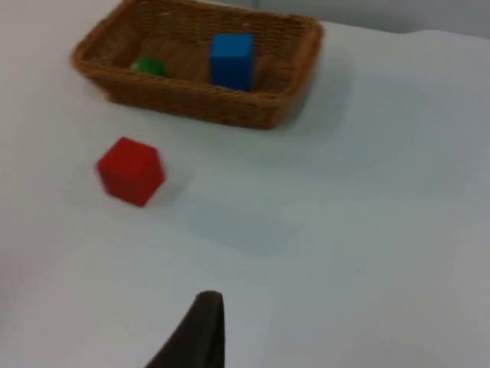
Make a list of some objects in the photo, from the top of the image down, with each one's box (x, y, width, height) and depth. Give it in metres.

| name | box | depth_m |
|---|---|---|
| brown wicker basket | [72, 0, 251, 129] | 0.670 |
| blue cube | [209, 34, 45, 57] | 0.555 |
| green ball | [131, 57, 35, 20] | 0.575 |
| red cube | [96, 137, 69, 70] | 0.467 |

